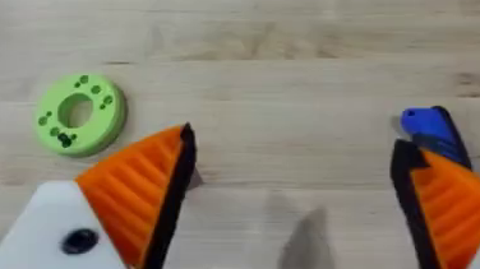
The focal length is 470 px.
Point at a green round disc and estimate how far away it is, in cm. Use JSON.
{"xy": [73, 140], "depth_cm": 46.0}
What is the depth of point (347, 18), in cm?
49.6
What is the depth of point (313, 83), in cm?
47.3
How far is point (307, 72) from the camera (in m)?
0.479
